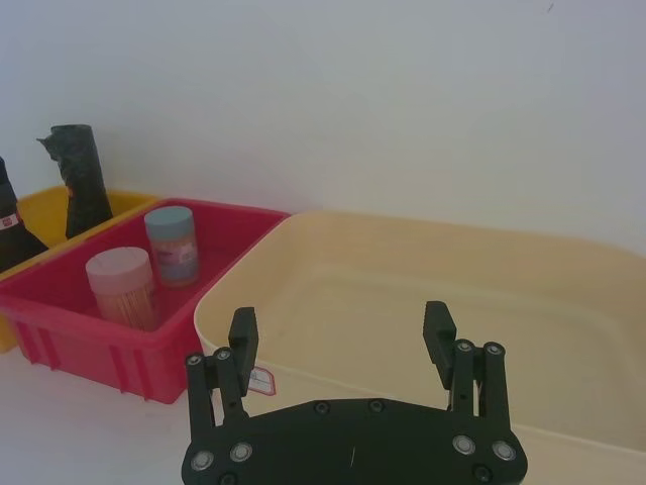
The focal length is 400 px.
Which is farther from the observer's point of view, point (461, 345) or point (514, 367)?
point (514, 367)

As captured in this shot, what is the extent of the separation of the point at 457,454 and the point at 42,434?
1.008 ft

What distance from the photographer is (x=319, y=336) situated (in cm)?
37.5

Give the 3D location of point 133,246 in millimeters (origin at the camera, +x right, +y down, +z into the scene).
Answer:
(-217, 5, 448)

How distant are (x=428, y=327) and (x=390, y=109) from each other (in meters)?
0.27

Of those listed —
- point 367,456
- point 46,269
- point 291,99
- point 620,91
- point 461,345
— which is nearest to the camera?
point 367,456

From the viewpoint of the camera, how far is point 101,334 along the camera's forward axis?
274 mm

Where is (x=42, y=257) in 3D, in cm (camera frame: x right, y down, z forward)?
(-25.7, 1.4, 35.8)

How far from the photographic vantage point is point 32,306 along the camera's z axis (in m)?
0.30

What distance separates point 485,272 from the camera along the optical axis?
42.0cm

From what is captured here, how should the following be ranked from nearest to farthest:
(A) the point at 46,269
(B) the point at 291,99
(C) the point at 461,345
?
(C) the point at 461,345, (A) the point at 46,269, (B) the point at 291,99

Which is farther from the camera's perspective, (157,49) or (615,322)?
(157,49)

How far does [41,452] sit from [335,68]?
1.278 feet

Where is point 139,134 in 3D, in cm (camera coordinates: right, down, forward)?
(-23.1, -13.4, 49.4)

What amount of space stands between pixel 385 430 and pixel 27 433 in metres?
0.30

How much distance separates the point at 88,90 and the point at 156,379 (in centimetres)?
39.0

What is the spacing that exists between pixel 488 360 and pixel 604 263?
32.0 centimetres

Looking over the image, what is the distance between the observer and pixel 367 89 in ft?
1.25

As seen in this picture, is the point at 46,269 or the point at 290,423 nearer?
the point at 290,423

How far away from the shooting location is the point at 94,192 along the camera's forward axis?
18.36 inches

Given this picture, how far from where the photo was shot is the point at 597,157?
0.34 m

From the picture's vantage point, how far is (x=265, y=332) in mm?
379

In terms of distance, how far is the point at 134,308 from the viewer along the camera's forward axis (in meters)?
0.33
